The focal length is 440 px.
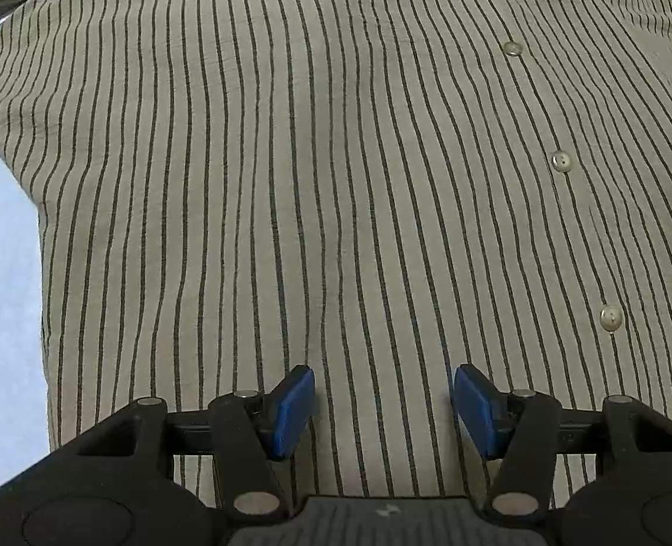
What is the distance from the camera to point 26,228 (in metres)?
0.23

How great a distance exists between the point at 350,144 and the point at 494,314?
0.12 m

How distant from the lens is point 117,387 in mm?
197

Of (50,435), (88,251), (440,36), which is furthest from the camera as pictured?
(440,36)

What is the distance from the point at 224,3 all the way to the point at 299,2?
0.06m

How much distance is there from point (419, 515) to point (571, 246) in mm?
215

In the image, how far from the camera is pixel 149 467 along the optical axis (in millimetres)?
71

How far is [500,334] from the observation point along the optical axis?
21.0cm

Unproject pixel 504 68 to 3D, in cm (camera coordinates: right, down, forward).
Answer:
(11.8, -14.9, 27.6)

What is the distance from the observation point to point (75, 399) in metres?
0.20

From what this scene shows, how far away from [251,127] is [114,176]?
0.09m

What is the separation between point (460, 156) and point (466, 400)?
164 mm

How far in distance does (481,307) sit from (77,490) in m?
0.20

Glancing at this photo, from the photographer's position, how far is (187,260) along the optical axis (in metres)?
0.23

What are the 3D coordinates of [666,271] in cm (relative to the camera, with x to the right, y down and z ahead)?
(20.4, 0.0, 21.8)

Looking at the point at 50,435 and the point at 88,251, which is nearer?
the point at 50,435

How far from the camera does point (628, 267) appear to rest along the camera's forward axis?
0.728 ft

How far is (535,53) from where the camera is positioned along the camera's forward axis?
285 mm

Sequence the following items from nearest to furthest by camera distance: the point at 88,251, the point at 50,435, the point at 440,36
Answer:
the point at 50,435 → the point at 88,251 → the point at 440,36

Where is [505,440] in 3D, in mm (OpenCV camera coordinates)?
(40, 41, 96)

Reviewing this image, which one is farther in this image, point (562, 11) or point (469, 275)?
point (562, 11)

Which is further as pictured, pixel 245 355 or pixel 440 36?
pixel 440 36

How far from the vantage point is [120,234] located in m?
0.23
